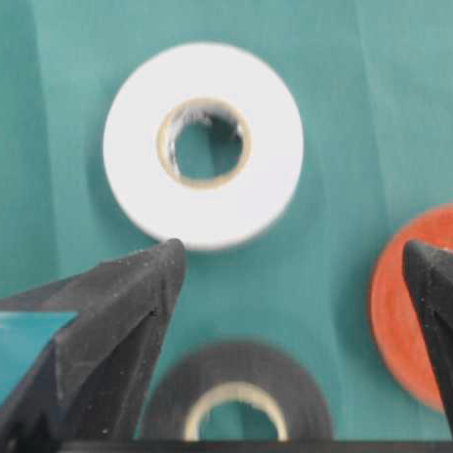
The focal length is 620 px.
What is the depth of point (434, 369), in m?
0.138
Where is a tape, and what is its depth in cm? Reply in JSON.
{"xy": [198, 82], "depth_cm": 23.5}
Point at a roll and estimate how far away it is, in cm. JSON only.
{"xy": [250, 373], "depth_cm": 22.5}
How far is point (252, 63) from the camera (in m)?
0.234
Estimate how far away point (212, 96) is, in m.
0.235
